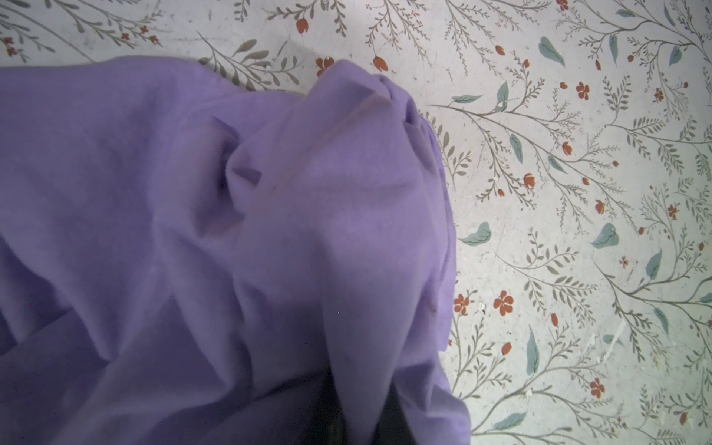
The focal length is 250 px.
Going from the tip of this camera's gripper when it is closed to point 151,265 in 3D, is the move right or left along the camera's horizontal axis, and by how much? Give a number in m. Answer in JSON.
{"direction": "left", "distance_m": 0.098}

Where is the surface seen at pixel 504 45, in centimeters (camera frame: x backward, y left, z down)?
(-20.9, -12.5, -13.9)

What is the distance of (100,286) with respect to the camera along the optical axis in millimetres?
116

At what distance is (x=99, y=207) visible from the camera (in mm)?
117

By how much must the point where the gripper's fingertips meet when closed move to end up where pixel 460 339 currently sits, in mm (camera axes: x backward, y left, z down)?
(-75, -71, 24)

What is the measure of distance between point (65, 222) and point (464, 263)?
0.220 m

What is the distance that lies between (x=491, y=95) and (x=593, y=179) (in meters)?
0.118

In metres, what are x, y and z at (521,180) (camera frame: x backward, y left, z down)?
(-0.198, -0.131, -0.031)

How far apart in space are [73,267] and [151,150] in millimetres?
61

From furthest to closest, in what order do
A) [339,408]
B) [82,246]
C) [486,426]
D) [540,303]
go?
[540,303], [486,426], [82,246], [339,408]

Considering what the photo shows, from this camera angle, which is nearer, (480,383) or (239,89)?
(239,89)

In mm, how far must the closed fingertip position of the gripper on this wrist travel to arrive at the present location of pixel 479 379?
123

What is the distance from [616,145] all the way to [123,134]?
37.2 cm

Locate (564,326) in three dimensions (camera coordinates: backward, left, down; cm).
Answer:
(-19.3, -16.2, 7.5)

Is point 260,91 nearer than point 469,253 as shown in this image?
Yes

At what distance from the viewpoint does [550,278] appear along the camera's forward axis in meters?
0.194

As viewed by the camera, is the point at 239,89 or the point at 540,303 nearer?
the point at 239,89

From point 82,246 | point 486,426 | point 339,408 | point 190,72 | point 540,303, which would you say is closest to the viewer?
point 339,408

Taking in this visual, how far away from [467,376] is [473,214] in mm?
104

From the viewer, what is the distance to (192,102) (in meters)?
0.136

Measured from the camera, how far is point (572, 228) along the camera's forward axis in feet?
0.674

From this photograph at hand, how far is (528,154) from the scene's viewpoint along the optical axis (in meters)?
0.202

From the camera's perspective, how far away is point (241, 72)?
15.2cm

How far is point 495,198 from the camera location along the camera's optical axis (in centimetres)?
19.0

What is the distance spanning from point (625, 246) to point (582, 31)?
191mm

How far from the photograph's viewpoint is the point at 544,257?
195 mm

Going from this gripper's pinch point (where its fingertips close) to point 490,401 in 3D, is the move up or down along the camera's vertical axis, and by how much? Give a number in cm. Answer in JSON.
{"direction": "down", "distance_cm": 6.3}
